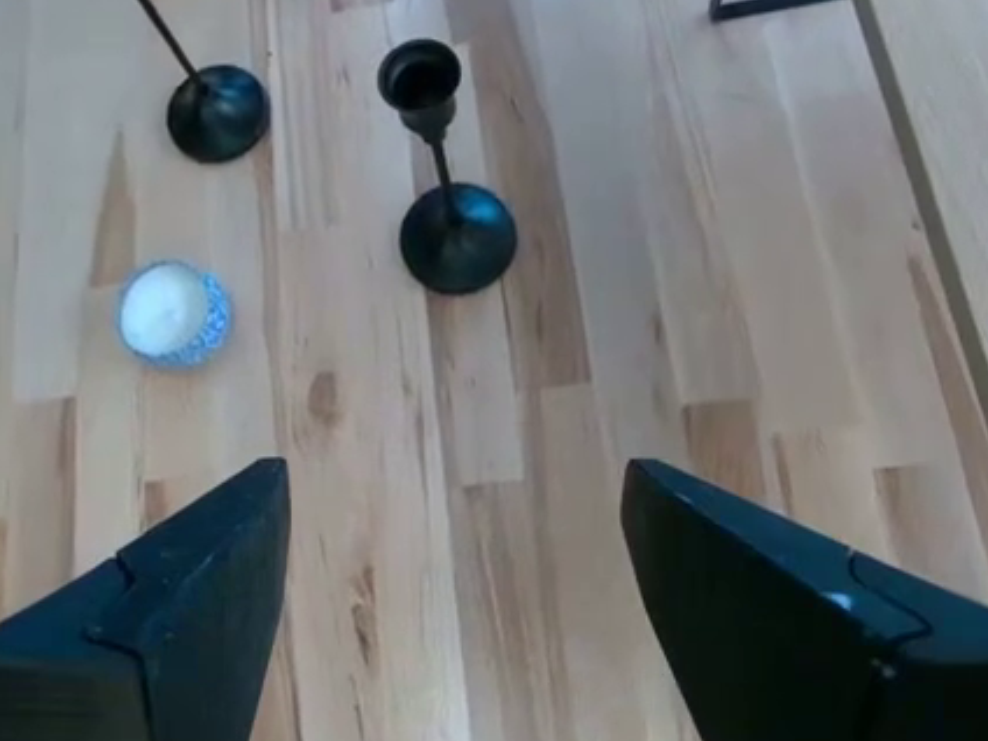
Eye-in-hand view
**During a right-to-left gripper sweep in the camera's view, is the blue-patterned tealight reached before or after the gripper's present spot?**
after

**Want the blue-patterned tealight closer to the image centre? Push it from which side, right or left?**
left

